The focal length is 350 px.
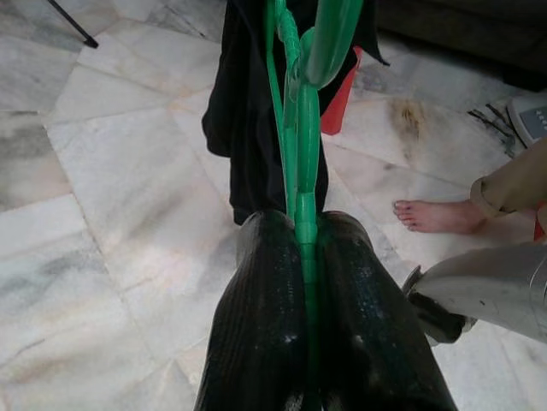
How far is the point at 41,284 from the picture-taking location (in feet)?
2.592

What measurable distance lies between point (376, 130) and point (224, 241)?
1.945 feet

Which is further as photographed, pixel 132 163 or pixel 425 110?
pixel 425 110

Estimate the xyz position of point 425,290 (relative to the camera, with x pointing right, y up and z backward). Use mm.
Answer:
(186, -108, -438)

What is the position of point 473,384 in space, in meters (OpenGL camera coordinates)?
(0.462, -0.424, -0.820)

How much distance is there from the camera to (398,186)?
101.4 centimetres

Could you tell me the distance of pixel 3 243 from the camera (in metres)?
0.820

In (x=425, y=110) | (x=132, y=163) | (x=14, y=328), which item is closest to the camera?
(x=14, y=328)

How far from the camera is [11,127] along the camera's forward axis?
0.945 metres

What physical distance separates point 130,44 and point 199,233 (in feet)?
2.237

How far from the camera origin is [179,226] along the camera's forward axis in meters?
0.878

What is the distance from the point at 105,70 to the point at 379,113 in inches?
34.05

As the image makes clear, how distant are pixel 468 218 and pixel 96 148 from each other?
40.21 inches

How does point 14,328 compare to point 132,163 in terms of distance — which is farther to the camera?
point 132,163

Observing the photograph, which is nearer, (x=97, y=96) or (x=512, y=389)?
(x=512, y=389)

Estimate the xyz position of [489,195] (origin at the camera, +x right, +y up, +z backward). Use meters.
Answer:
(0.499, 0.023, -0.819)

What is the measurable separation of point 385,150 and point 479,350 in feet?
1.938

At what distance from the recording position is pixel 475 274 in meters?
0.367

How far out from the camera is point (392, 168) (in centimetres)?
103.8

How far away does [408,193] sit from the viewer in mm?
1008

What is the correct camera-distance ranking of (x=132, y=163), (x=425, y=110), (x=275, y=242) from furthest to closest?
(x=425, y=110) → (x=132, y=163) → (x=275, y=242)

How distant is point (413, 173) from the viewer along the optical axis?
1039mm

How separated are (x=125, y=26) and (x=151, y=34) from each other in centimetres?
9.4
